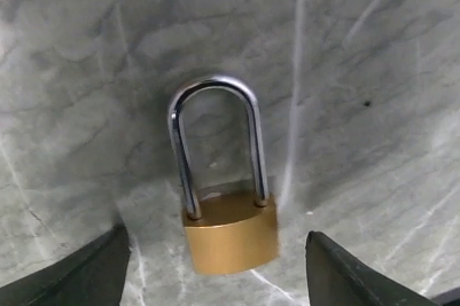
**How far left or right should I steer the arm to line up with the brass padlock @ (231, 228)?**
right: 0.5 centimeters

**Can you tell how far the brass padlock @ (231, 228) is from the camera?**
roughly 14.2 centimeters

